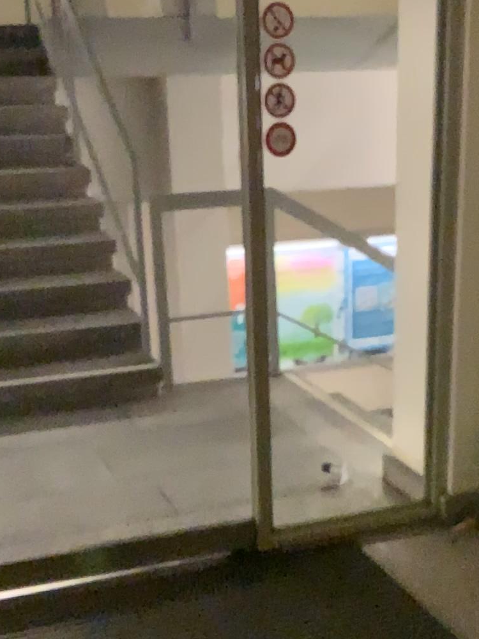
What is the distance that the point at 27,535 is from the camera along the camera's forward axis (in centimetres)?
344

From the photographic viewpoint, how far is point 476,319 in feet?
10.8

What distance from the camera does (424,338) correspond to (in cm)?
339

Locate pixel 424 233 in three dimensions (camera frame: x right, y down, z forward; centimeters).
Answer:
(60, -28, 334)

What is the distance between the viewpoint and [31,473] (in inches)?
161

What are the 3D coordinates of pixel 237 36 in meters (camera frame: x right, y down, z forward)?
(0.00, -0.78, 2.93)

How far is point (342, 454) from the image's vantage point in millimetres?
4125

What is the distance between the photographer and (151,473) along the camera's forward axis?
13.2 feet

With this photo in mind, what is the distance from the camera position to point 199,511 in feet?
12.1

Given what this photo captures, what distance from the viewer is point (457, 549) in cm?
324

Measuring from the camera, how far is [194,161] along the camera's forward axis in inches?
200

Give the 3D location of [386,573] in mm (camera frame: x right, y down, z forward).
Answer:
(449, 779, 3087)
